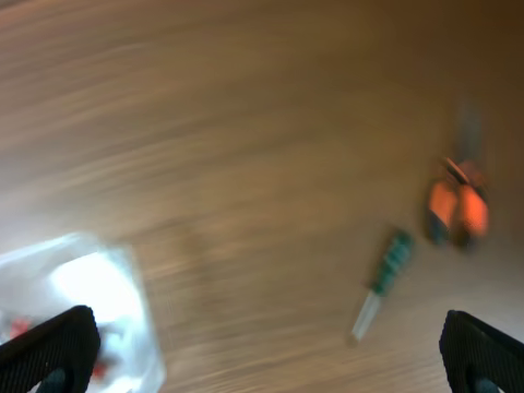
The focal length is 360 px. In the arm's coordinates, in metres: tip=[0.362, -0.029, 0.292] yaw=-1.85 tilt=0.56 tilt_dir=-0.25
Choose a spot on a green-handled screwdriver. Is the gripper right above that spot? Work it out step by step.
Green-handled screwdriver: pixel (396, 257)
Going straight down, the gripper lands at: (274, 262)
Error right in the picture ≈ 0.136 m
Error up in the picture ≈ 0.007 m
Picture right, in the arm's axes = (cos(yaw), sin(yaw)) = (cos(-1.85), sin(-1.85)) = (-0.276, -0.961)
Picture up, in the arm's axes = (-sin(yaw), cos(yaw)) = (0.961, -0.276)
Move = error right × picture right + error up × picture up = 0.136 × (-0.276, -0.961) + 0.007 × (0.961, -0.276) = (-0.031, -0.133) m
Goal = tip + move = (0.362, -0.029) + (-0.031, -0.133) = (0.331, -0.162) m
Distance to move = √((-0.031)² + (-0.133)²) = 0.137 m
Lined up (within 0.02 m)? 0.137 ≥ 0.02, so no
